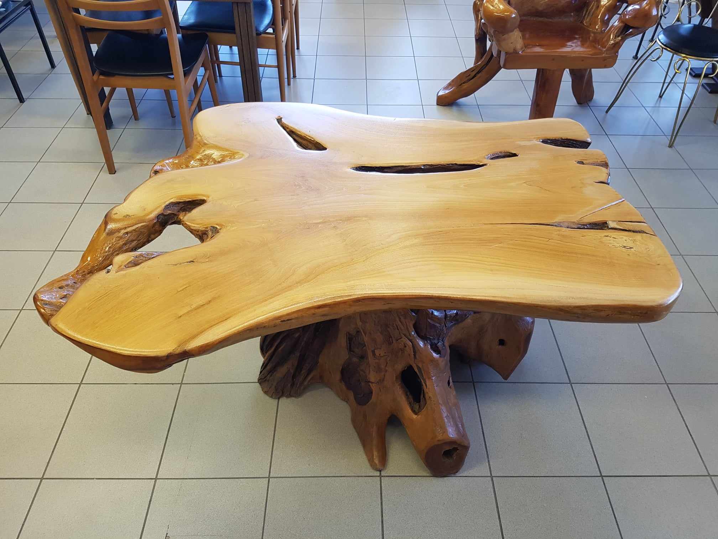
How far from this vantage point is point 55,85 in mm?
3266

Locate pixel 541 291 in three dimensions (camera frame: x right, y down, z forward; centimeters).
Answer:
(37, 4, 105)

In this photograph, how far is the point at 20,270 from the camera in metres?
2.13

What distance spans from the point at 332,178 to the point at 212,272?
0.44 metres

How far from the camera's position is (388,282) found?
1059 mm

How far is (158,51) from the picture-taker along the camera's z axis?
8.09ft

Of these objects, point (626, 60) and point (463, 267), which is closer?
point (463, 267)

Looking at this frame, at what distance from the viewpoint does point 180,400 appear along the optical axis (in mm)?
1723

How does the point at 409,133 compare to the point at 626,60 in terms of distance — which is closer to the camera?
the point at 409,133

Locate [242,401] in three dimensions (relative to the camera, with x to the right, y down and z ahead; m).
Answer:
(-0.38, 0.43, 1.72)

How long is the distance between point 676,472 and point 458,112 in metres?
2.22

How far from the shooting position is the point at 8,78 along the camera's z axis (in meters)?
3.31

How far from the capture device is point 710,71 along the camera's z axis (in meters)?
3.49

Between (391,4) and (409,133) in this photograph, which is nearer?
(409,133)

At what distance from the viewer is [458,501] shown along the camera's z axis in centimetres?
149

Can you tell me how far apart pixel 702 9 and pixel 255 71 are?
2870 millimetres

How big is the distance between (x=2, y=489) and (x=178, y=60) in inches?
68.6

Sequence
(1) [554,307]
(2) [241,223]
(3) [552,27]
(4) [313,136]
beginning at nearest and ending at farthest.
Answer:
(1) [554,307]
(2) [241,223]
(4) [313,136]
(3) [552,27]

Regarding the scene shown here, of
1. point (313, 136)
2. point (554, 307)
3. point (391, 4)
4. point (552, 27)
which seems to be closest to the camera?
point (554, 307)

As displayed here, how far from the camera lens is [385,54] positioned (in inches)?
145

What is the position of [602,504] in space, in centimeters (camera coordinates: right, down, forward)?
(69, 67, 150)

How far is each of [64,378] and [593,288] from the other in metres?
1.67

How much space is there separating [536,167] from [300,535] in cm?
119
